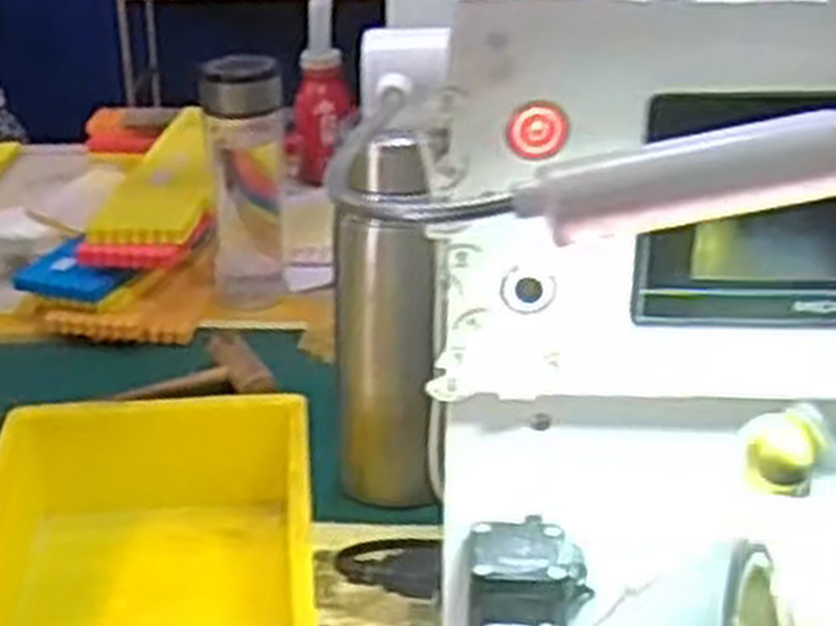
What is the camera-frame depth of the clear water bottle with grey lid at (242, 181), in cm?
99.1
